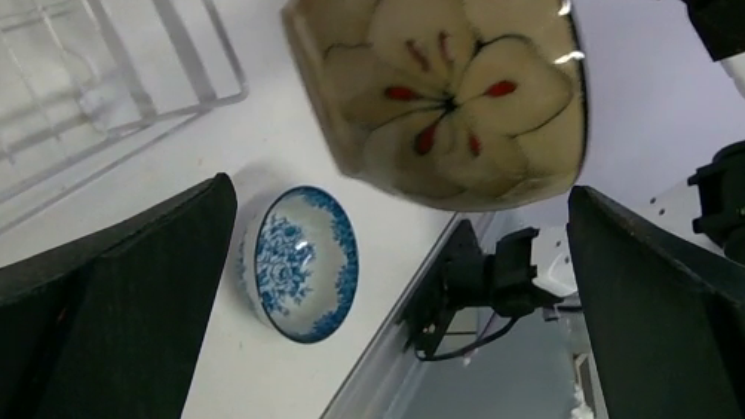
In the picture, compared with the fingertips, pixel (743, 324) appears lower.
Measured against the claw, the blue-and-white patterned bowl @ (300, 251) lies left.
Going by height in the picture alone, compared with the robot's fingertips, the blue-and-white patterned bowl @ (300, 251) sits lower.
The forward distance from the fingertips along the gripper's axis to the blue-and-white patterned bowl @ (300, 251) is 15 cm.
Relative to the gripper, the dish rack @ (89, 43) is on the left.
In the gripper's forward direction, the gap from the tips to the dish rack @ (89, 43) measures 20 cm.
